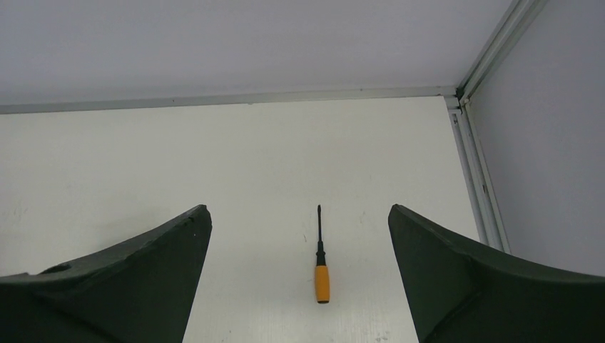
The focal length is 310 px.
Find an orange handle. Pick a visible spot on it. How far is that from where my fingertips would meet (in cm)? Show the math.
Where the fingertips would meet: pixel (300, 211), depth: about 14.9 cm
Orange handle: pixel (322, 278), depth: about 47.8 cm
Forward = object depth - fingertip depth = 47.8 - 14.9 = 32.9 cm
Right of the fingertips: about 3.1 cm
Down from the fingertips: about 14.3 cm
Distance = sqrt(forward^2 + right^2 + down^2) = sqrt(32.9^2 + 3.1^2 + 14.3^2) = 36.0 cm
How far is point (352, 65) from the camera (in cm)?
58.9
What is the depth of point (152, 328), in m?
0.092
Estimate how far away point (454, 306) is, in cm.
8.7
